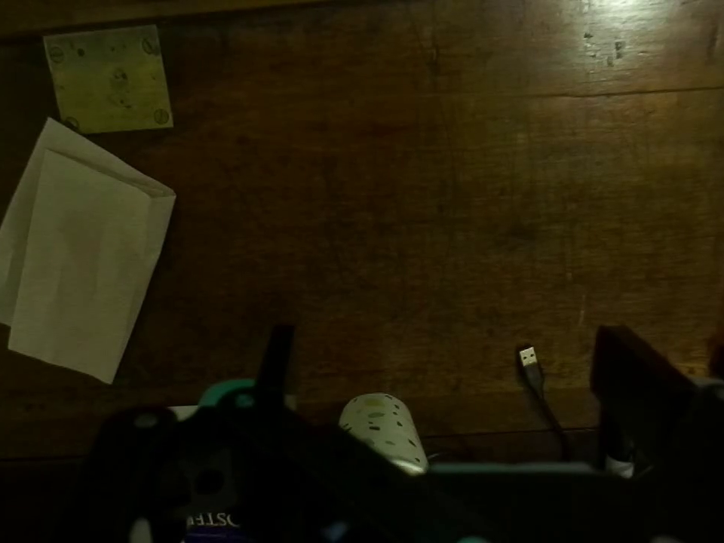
Query: Please report the distance between the lens and the point at (283, 177).
Result: about 39.3 centimetres
Query: What's the distance from my viewpoint to the point at (393, 437)?
Result: about 37.2 centimetres
Query: Say the depth of the point at (582, 100).
Result: about 37.8 centimetres
